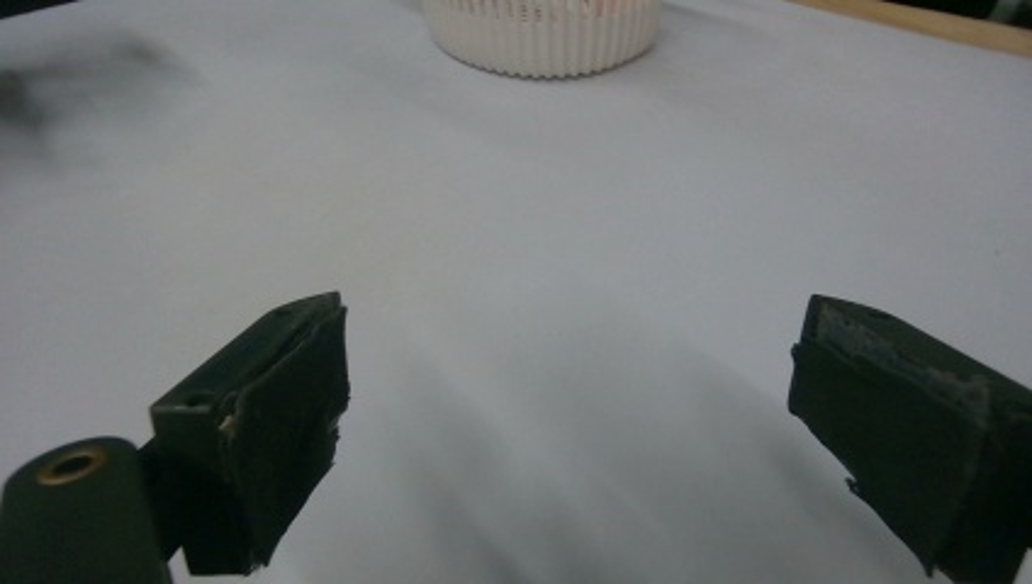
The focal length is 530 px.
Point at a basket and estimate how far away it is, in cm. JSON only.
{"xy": [543, 30], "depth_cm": 26.9}
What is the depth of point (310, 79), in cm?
31.3
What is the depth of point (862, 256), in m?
0.19
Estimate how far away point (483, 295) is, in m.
0.18
